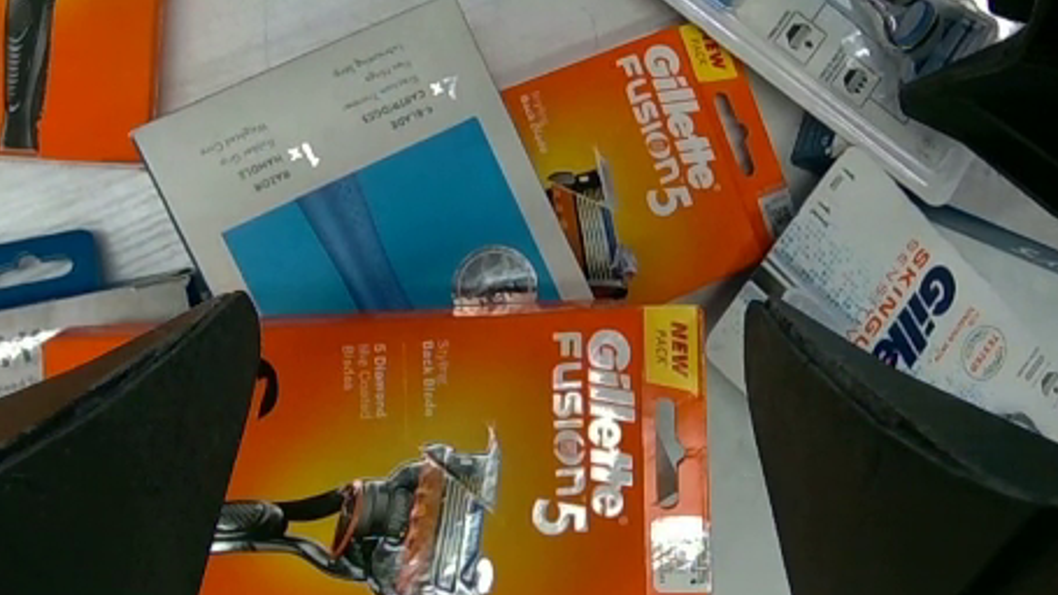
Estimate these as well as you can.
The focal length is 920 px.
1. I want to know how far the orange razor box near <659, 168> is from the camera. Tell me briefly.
Roughly 14.0 inches.
